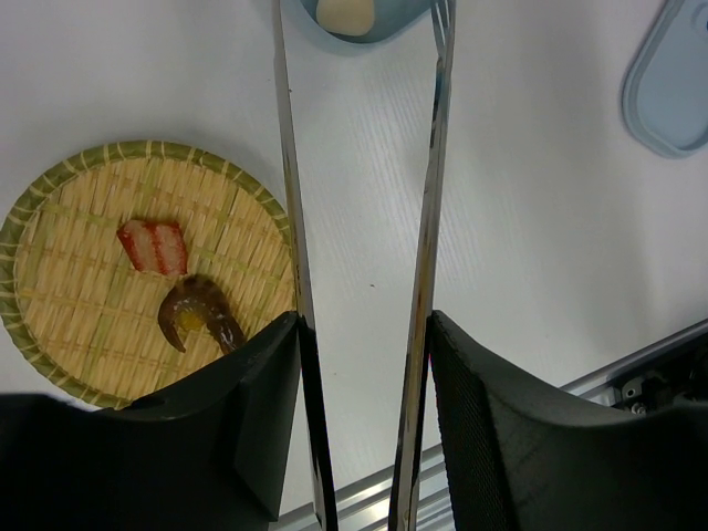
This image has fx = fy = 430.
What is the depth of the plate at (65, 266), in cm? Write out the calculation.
Real size ≈ 17.2 cm
Opposite edges: (9, 332), (266, 189)
Apparent size = √((266 − 9)² + (332 − 189)²) = 294 px
Depth = focal length × real size ÷ apparent size = 430 × 17.2 ÷ 294 = 25.2 cm
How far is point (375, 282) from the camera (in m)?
0.322
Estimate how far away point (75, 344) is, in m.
0.267
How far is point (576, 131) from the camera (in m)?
0.327
